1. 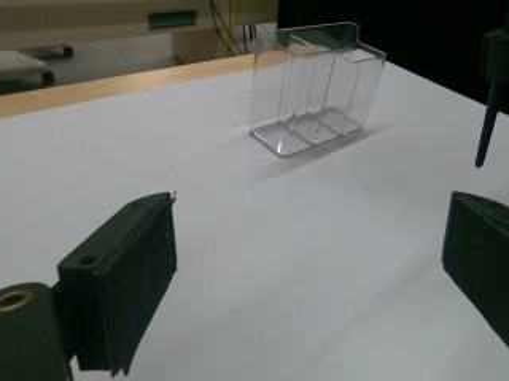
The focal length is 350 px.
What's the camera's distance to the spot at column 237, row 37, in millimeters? ~1627 mm
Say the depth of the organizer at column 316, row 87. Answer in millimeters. ~296 mm
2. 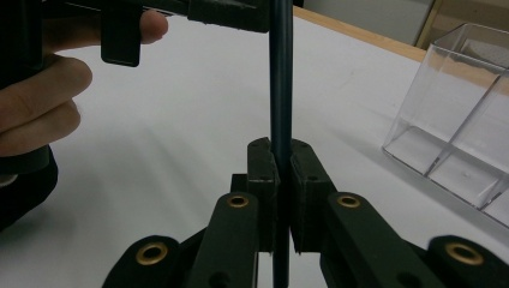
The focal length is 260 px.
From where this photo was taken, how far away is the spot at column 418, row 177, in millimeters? ~218 mm
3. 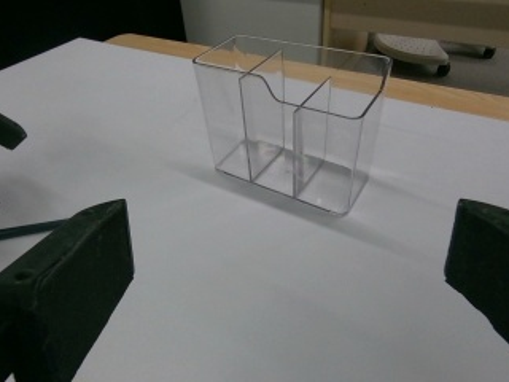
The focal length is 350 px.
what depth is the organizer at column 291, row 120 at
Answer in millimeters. ~227 mm
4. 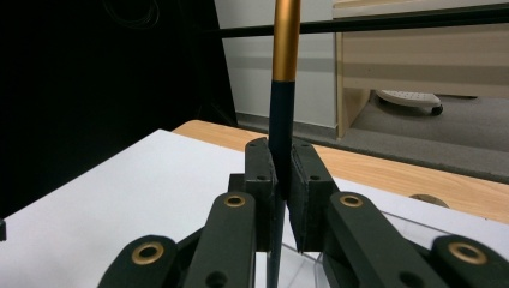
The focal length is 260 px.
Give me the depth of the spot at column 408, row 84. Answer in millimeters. ~1184 mm
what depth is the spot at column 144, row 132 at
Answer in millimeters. ~1289 mm
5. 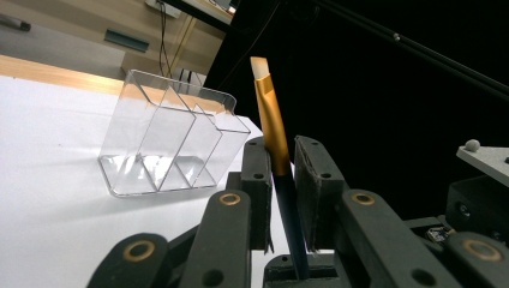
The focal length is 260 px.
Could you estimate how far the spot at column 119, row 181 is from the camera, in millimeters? ~226 mm
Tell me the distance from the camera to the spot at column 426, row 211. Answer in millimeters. ~900 mm
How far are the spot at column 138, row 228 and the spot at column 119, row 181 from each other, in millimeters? ~44 mm
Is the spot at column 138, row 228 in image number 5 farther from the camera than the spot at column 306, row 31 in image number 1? No
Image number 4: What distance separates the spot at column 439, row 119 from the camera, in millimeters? ~1484 mm
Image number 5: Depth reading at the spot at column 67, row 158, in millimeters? ~238 mm
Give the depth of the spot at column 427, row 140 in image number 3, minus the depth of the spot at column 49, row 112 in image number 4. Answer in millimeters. -619 mm
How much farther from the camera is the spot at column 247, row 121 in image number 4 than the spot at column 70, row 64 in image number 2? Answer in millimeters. 1662 mm
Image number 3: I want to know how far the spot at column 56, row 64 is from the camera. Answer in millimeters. ~537 mm
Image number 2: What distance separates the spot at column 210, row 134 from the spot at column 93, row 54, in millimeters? ~261 mm
